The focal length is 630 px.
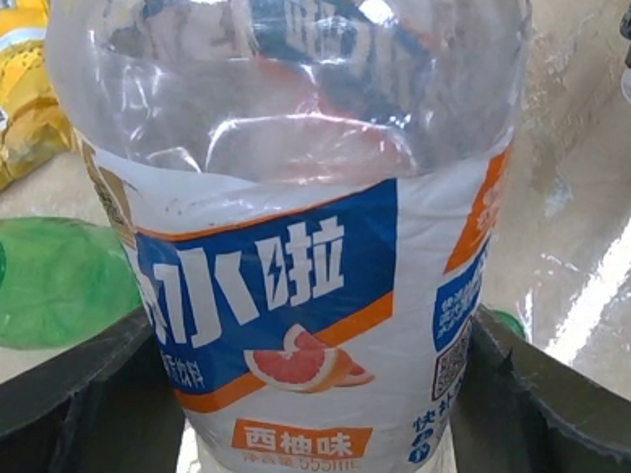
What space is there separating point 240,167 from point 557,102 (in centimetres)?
32.6

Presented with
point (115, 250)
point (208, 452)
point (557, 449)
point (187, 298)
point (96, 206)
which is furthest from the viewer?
point (96, 206)

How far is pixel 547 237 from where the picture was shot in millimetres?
350

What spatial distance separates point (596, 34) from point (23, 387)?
368 mm

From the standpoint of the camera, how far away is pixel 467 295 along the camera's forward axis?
0.316 ft

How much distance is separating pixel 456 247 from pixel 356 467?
52mm

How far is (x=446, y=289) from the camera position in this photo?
0.295 feet

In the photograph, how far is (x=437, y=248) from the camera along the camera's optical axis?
0.08m

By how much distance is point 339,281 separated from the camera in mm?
85

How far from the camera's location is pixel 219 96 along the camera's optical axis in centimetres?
8.4

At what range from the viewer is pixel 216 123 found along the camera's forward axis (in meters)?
0.08

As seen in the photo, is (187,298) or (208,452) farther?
(208,452)

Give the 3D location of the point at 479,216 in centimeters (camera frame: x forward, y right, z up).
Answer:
(8.5, 2.2, 0.3)

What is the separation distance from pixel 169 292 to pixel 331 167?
0.03 m

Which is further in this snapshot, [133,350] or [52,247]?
[52,247]

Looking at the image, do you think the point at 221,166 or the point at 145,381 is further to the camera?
the point at 145,381

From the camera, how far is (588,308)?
0.34 m

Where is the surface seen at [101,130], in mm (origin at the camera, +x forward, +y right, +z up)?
(85, -28, 14)

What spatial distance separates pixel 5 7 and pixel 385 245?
391 millimetres

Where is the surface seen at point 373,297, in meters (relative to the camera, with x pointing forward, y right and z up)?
(0.088, 0.008, -0.008)

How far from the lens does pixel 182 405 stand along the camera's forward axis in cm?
11.6

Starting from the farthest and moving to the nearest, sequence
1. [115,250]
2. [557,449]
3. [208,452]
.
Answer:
[115,250]
[208,452]
[557,449]

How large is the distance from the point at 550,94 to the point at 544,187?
56 mm
